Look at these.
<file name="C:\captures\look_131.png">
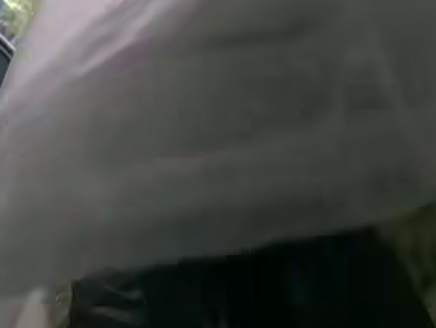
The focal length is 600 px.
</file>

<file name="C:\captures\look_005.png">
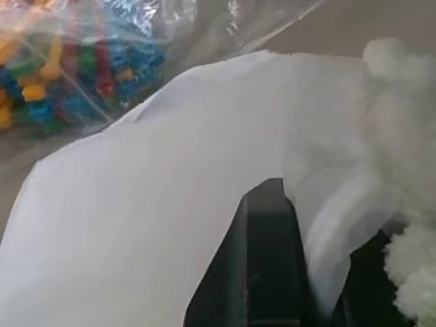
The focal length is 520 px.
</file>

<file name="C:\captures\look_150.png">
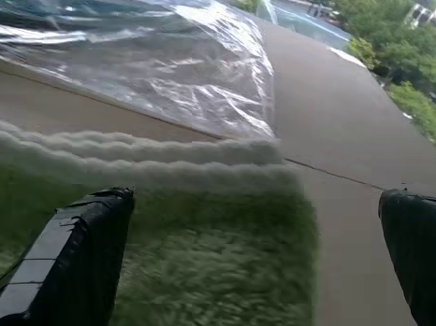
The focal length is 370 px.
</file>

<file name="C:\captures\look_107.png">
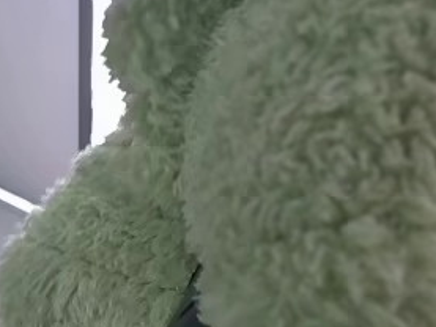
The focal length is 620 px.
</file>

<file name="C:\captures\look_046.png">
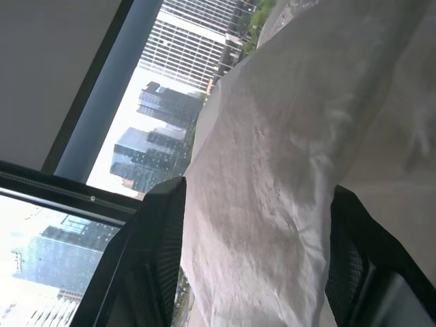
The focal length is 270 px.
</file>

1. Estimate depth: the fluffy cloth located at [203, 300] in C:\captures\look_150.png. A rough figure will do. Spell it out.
Four inches
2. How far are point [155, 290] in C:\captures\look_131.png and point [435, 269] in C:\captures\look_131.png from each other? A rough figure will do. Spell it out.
Two inches
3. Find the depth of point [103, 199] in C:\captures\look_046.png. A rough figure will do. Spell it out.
Twenty-seven inches
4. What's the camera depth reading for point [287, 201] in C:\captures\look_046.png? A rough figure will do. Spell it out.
Three inches
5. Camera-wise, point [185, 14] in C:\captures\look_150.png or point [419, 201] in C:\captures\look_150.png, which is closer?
Point [419, 201] in C:\captures\look_150.png
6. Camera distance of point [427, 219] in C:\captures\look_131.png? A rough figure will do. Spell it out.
Three inches
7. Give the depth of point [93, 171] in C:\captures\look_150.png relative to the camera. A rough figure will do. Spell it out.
Four inches
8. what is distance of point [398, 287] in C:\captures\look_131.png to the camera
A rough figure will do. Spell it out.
Three inches
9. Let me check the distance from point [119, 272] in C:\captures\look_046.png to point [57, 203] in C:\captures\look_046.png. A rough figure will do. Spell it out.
Twenty-eight inches
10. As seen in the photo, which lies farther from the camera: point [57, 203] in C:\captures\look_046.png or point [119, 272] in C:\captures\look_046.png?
Point [57, 203] in C:\captures\look_046.png
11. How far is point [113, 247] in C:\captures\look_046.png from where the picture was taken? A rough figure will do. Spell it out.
Three inches
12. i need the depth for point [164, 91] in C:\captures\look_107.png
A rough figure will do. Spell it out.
Three inches
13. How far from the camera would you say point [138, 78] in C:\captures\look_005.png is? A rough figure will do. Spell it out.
Eleven inches
